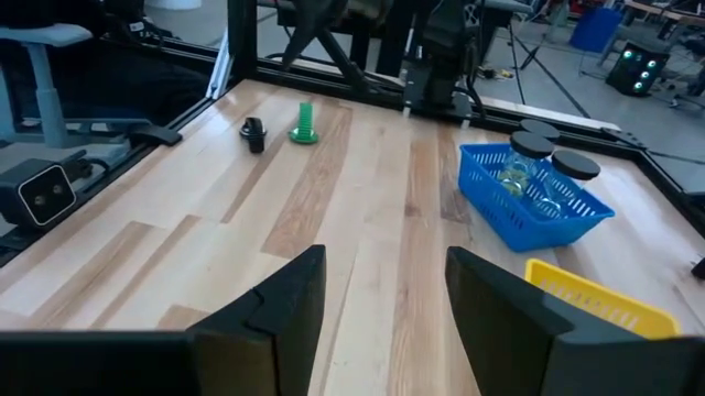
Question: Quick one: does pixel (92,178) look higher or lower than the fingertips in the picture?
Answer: higher

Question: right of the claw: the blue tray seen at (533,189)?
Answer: yes

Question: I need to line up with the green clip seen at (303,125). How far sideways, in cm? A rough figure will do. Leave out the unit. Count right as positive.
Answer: -8

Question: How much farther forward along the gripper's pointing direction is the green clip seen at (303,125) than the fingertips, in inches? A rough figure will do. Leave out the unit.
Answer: 16

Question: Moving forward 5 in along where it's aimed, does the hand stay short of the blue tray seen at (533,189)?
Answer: yes

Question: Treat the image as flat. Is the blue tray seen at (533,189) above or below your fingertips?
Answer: above

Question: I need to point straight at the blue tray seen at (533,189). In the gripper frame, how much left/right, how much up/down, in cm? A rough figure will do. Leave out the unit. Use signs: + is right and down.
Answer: 21, 8

